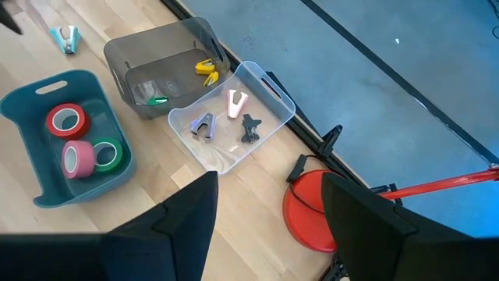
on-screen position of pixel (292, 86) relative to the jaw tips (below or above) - Above
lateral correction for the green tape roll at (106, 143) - Left
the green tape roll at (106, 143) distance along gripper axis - 0.312 m
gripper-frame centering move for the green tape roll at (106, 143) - 0.258 m left, 0.104 m down
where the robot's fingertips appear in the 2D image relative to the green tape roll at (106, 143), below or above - Below
